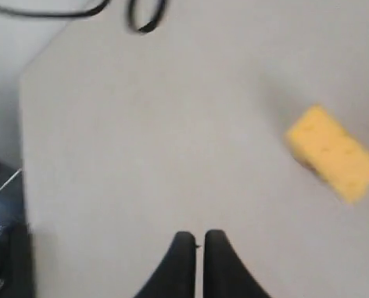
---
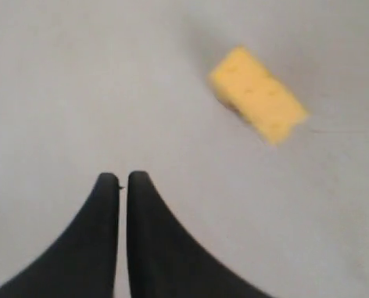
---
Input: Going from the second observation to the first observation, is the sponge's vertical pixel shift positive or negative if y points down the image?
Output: positive
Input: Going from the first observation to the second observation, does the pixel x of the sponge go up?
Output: no
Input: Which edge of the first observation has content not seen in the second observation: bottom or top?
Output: top
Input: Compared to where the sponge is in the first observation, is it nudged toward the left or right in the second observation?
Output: left
